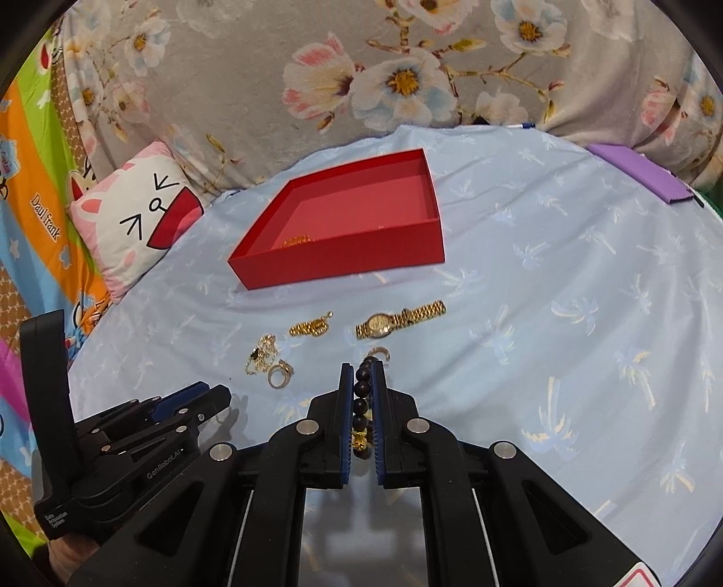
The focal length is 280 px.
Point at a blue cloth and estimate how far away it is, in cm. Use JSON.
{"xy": [576, 345], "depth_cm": 16.2}
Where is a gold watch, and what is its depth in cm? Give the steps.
Location: (380, 324)
Edge pixels: (355, 330), (445, 311)
Apparent size = √((445 − 355)² + (330 − 311)²) = 92 px
Actual size ≈ 7.7 cm
Depth = focal length × actual size ÷ apparent size = 280 × 7.7 ÷ 92 = 23.4 cm
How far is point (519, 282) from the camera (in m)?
0.221
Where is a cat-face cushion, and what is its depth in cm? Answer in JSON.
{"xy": [129, 219], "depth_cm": 47.6}
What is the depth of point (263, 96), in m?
0.469
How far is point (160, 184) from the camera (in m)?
0.528
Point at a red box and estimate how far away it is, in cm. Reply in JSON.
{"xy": [370, 215], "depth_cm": 37.4}
